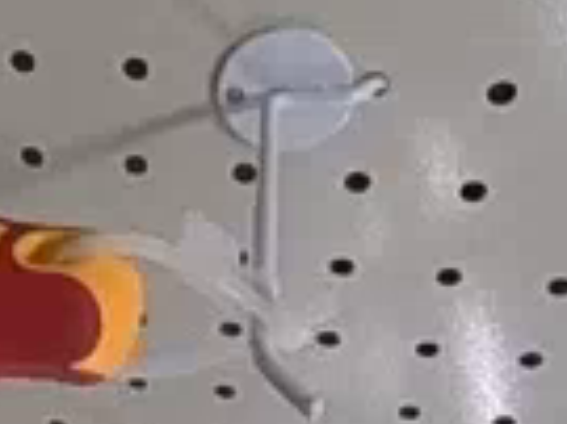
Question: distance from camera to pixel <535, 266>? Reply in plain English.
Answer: The camera sees pixel <535, 266> at a depth of 26.3 cm.

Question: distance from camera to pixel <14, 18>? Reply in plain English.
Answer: The camera sees pixel <14, 18> at a depth of 21.8 cm.

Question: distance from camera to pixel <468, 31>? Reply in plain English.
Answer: The camera sees pixel <468, 31> at a depth of 22.1 cm.

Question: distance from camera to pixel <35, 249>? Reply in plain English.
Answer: The camera sees pixel <35, 249> at a depth of 15.1 cm.

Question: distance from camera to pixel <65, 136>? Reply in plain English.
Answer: The camera sees pixel <65, 136> at a depth of 23.9 cm.

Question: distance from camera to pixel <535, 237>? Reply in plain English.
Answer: The camera sees pixel <535, 237> at a depth of 25.6 cm.

